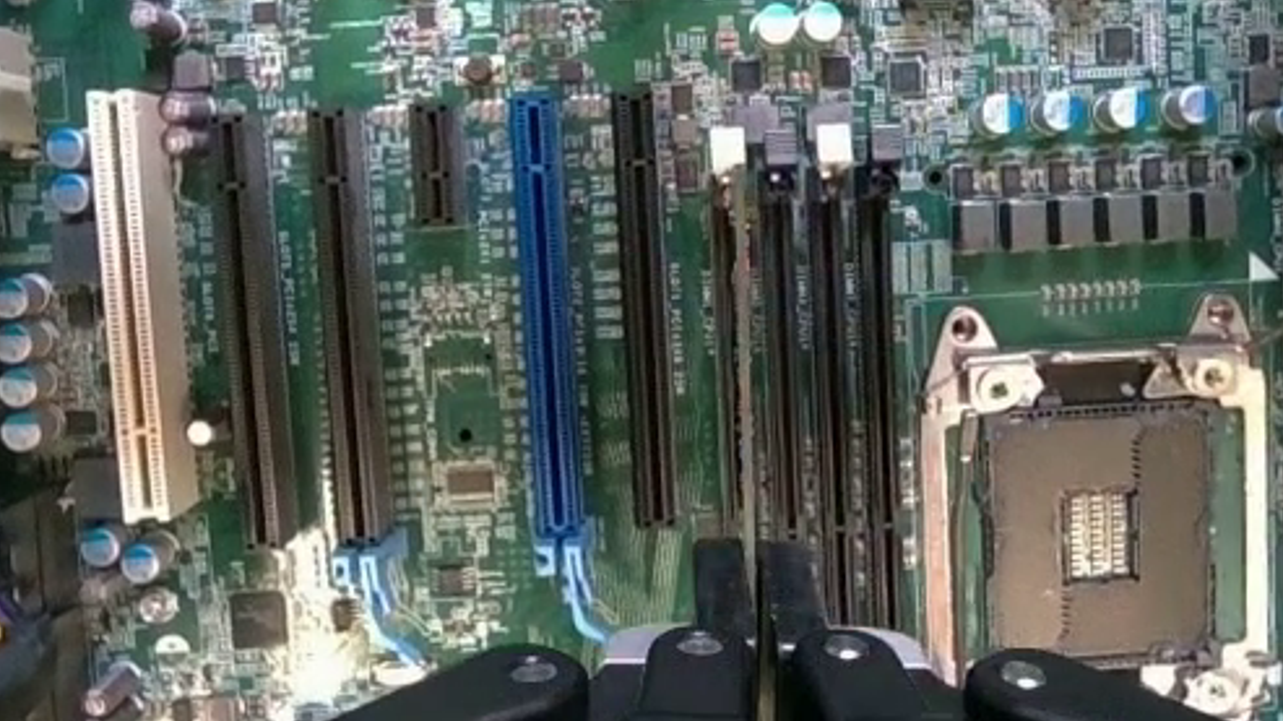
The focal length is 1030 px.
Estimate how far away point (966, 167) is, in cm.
21.9
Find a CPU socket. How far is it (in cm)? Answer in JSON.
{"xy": [1102, 521], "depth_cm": 22.4}
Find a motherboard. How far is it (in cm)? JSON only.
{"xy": [464, 430], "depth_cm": 22.0}
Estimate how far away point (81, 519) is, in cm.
21.6
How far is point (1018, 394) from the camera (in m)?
0.219
